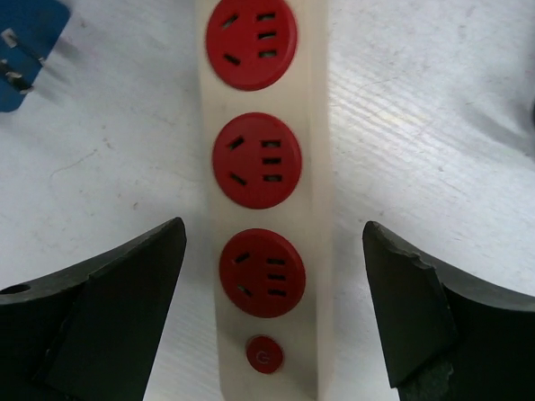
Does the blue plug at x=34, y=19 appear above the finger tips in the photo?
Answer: Yes.
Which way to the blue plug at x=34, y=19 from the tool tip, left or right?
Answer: Aligning the TCP with the blue plug at x=34, y=19 requires a shift to the left.
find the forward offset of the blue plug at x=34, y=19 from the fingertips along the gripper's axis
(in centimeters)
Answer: Looking down the gripper's axis, the fingertips are behind the blue plug at x=34, y=19 by 7.0 centimeters.
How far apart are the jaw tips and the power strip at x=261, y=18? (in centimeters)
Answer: The power strip at x=261, y=18 is located 8.2 centimeters from the end effector's fingertips.
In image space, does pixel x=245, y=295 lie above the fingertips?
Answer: No.
